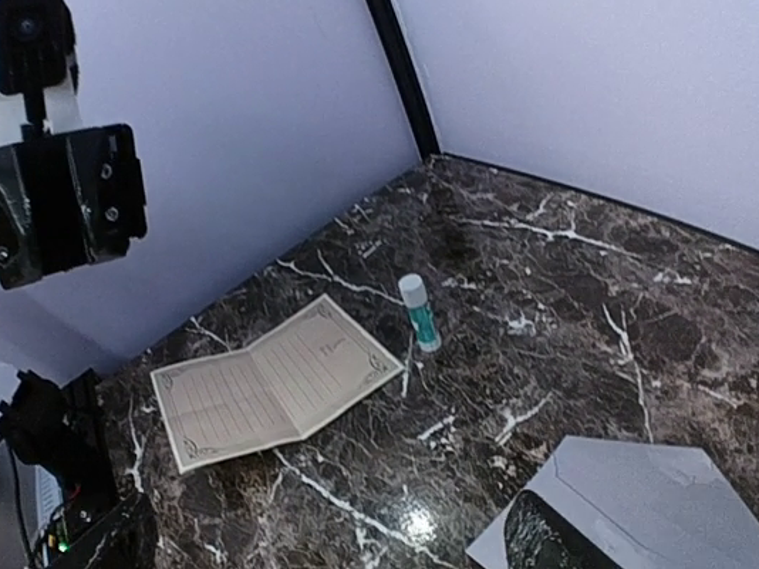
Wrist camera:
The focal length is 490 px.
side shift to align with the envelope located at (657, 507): 245 mm to the right.
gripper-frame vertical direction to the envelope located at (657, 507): Down.
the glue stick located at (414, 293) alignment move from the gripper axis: 79 mm to the right; 126 mm down.
